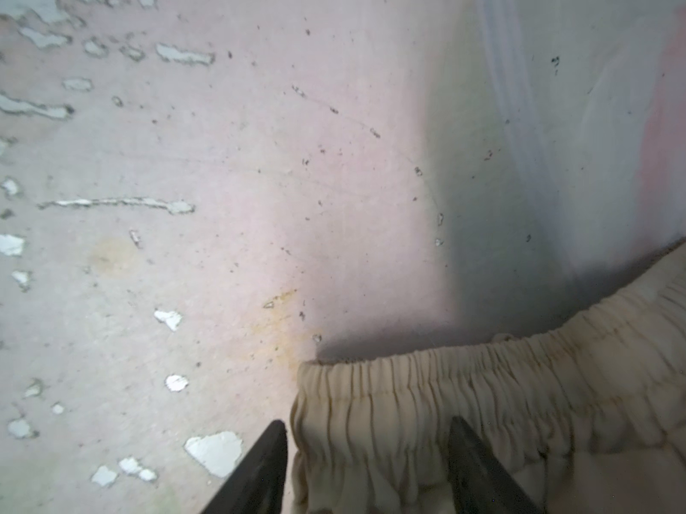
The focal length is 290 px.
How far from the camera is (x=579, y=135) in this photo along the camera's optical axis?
13.4cm

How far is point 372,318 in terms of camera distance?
12.4 cm

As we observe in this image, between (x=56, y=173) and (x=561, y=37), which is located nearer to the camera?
(x=56, y=173)

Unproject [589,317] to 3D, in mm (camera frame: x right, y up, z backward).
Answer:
(113, -26, -124)

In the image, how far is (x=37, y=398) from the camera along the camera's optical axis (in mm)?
104

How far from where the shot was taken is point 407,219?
122mm

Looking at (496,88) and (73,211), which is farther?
(496,88)

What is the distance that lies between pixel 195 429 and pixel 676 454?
0.185 meters

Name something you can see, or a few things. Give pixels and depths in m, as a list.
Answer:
- beige shorts (568, 401): 0.111 m

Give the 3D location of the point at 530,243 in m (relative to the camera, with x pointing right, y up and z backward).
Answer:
(0.092, 0.006, -0.135)

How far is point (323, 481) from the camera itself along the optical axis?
0.330ft

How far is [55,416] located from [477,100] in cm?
19.5

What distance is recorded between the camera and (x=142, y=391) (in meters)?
0.110

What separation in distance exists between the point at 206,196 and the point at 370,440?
0.100 m

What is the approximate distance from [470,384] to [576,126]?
4.89 inches

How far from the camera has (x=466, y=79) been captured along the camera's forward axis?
0.120 meters

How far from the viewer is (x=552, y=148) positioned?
132 millimetres

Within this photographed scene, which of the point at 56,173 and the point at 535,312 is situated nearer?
the point at 56,173
